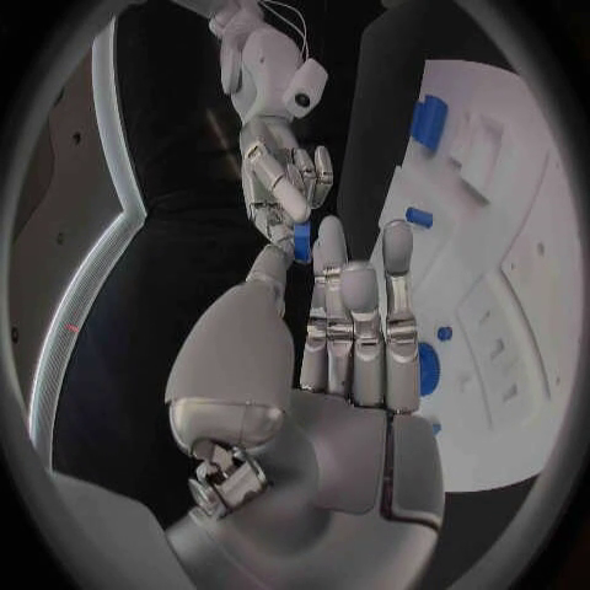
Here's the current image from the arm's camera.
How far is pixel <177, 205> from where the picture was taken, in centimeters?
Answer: About 108.0 cm.
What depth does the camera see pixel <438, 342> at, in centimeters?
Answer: Maybe 16.4 cm.
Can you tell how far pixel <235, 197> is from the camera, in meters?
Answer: Roughly 1.100 m.
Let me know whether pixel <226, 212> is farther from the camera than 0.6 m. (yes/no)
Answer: yes
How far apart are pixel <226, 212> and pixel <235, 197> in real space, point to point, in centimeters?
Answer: 11.5 cm
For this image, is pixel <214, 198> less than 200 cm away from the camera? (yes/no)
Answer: yes
